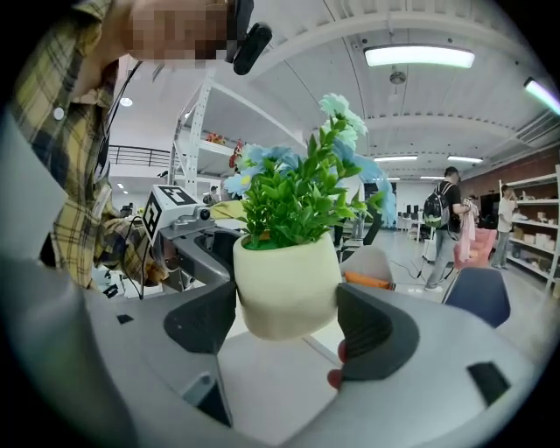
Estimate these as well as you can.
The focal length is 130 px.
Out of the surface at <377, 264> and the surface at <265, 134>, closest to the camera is the surface at <377, 264>.
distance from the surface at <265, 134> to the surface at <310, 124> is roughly 200.8 cm
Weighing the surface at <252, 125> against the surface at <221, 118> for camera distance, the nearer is the surface at <221, 118>.
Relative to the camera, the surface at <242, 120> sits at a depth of 98.6 cm.
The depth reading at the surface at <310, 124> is 258.0 cm.
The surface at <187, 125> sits 91.7 cm from the camera.
